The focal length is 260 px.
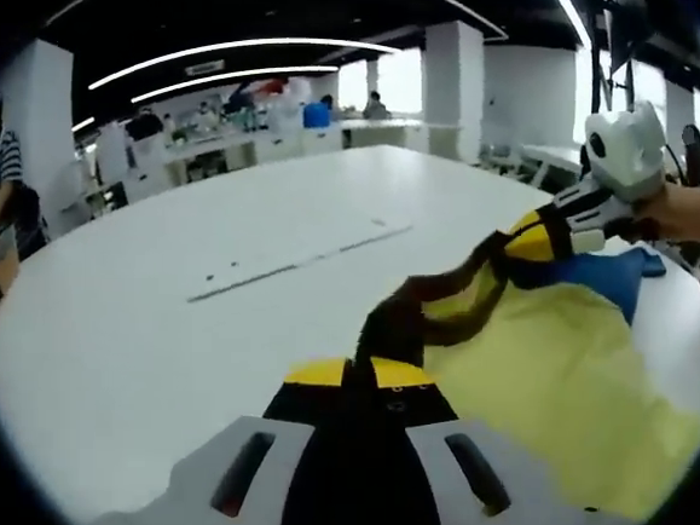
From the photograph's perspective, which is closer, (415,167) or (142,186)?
(415,167)

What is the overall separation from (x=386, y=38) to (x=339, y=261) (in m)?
5.99

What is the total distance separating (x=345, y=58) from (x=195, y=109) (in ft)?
12.96

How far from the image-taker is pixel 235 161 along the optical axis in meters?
4.04

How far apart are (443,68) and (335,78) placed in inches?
138.19

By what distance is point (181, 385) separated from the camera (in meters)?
0.15

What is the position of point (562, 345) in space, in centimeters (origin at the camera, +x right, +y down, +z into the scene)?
(17.6, 7.2, 15.1)

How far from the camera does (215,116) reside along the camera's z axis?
431.6 centimetres

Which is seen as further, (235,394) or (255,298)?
(255,298)

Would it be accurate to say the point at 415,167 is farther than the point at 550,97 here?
No

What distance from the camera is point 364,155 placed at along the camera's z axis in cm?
79.9

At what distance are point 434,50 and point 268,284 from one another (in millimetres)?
4681

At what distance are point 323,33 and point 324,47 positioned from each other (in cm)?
102.6

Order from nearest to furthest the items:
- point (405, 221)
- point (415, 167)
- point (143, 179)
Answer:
point (405, 221) < point (415, 167) < point (143, 179)

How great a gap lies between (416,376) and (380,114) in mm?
4384

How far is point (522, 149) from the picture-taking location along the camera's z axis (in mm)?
1658

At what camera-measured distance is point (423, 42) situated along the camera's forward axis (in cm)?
353.1

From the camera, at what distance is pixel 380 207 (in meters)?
0.41

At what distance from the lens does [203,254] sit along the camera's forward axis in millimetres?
302

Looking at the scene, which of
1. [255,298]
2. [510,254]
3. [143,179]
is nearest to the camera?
[510,254]

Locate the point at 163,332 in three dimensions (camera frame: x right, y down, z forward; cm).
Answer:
(-17.5, 6.8, 18.9)

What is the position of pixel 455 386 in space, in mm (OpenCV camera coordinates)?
(68, 82, 144)

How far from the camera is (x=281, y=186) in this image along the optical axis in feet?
1.74
